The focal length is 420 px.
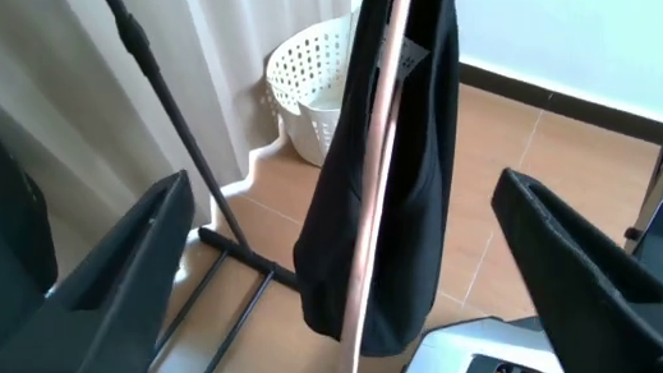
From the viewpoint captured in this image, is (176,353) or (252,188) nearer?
(176,353)

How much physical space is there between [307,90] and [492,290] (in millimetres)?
898

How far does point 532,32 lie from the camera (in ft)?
4.441

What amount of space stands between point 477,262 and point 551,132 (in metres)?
0.585

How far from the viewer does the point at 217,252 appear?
4.193ft

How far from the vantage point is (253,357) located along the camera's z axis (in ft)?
3.599

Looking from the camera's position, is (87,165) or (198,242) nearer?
(87,165)

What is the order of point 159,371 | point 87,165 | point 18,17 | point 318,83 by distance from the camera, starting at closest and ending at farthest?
point 18,17 → point 87,165 → point 159,371 → point 318,83

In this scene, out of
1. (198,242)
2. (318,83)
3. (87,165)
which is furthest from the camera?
(318,83)

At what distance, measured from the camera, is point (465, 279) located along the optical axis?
119.7 centimetres

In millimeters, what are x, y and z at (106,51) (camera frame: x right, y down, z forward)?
(-417, -250, 764)

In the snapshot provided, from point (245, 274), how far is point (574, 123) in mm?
1230

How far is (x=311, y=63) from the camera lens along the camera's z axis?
1443mm

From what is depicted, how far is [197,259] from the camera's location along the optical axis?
1269 millimetres

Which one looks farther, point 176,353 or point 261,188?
point 261,188

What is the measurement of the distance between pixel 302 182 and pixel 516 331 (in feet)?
2.606

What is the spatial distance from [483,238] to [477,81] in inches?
24.88

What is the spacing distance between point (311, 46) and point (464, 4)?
0.519 metres

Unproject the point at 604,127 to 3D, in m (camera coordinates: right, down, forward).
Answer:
(0.930, -0.202, 1.456)

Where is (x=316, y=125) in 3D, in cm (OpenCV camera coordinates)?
(-4.5, -17.4, 120.9)

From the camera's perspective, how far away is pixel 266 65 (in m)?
1.276

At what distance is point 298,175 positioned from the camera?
143.1cm

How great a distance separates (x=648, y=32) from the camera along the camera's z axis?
119.7cm
